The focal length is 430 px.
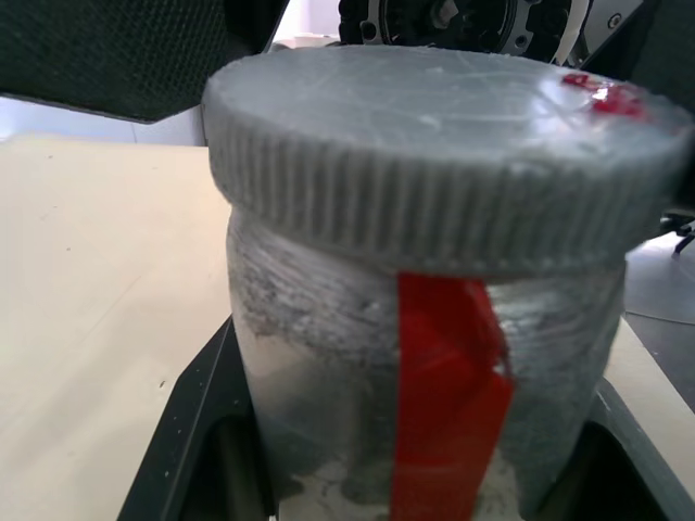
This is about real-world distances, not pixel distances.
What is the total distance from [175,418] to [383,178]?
0.04 m

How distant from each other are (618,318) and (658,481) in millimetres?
22

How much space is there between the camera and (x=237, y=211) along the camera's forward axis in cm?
6.2

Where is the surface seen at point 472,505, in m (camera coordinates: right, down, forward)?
(0.018, 0.035, 0.061)

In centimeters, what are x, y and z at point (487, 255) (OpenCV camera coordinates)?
(1.8, -0.1, 5.4)

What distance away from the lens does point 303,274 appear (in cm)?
5.8

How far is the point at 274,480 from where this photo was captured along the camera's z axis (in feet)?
0.21

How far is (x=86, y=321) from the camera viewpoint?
31.6 centimetres

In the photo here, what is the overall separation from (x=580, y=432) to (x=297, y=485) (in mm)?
42

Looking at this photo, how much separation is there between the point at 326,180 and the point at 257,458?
41 mm

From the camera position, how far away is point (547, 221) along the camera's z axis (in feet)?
0.17

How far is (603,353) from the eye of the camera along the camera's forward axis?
0.202 ft

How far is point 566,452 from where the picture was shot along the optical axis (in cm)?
6.2

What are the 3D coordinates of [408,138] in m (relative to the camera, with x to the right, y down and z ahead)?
(0.007, -0.015, 0.051)

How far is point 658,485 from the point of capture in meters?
0.06

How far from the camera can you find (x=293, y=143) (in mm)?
52

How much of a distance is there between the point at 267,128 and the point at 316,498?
5.1 centimetres
